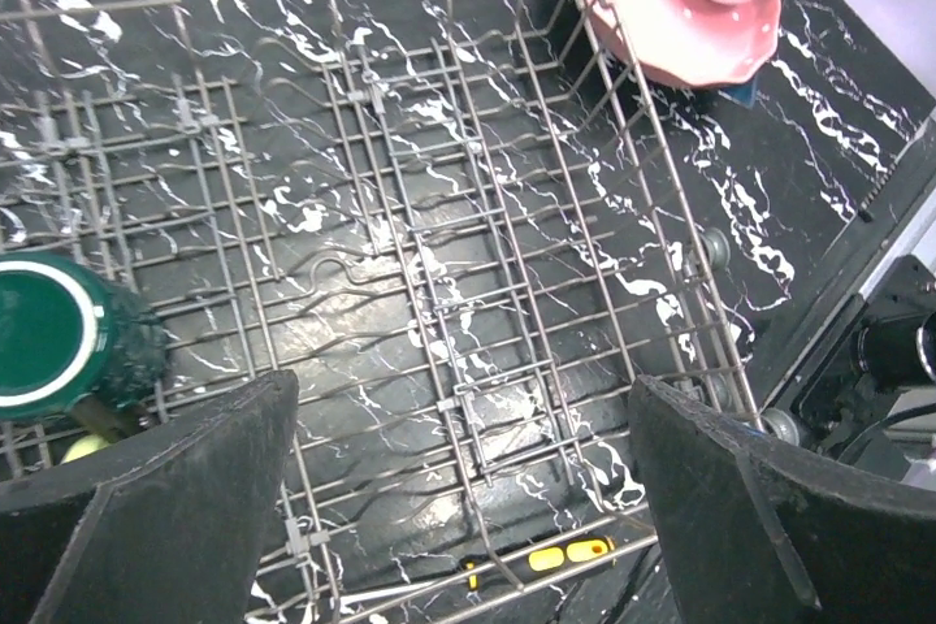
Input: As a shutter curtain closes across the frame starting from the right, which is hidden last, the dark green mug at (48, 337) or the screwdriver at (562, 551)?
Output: the dark green mug
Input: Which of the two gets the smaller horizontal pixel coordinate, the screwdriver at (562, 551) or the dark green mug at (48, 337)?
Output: the dark green mug
